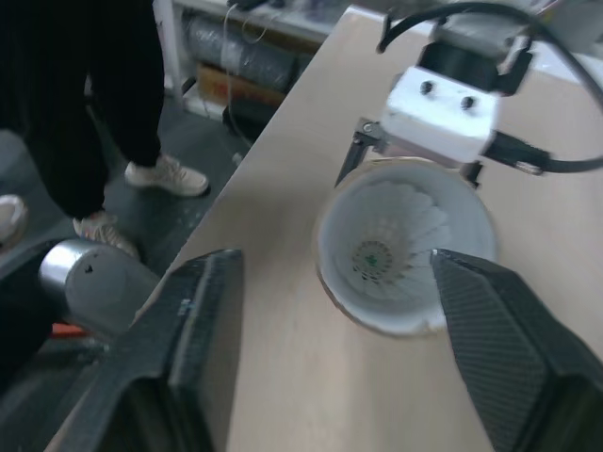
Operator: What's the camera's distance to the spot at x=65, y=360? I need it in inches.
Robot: 34.9 in
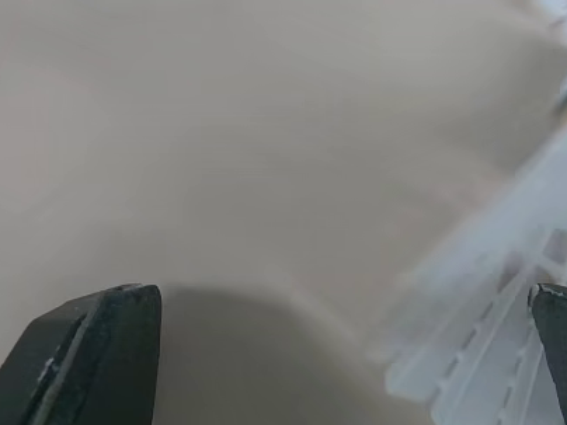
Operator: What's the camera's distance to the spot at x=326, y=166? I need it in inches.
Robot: 4.6 in
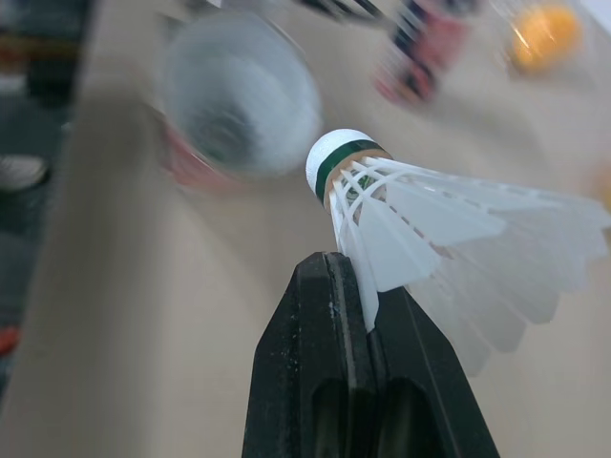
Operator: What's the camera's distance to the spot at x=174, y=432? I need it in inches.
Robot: 7.3 in
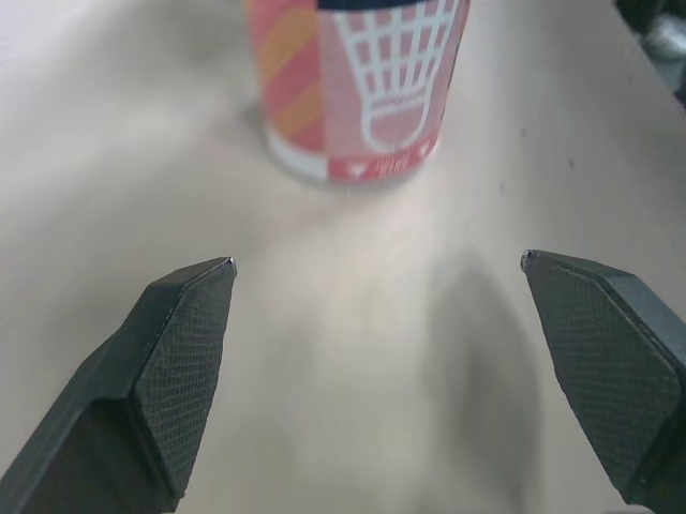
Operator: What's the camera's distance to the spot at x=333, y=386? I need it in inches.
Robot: 3.9 in
